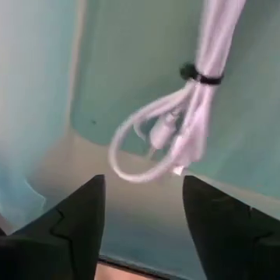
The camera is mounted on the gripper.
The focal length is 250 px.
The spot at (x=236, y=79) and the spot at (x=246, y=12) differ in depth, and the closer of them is the spot at (x=246, y=12).
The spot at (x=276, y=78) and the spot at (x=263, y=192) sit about 9.4 centimetres from each other.
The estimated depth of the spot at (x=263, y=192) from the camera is 19.8 centimetres.
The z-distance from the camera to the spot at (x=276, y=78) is 14.4 centimetres.
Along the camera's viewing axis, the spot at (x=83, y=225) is 6.6 centimetres out.
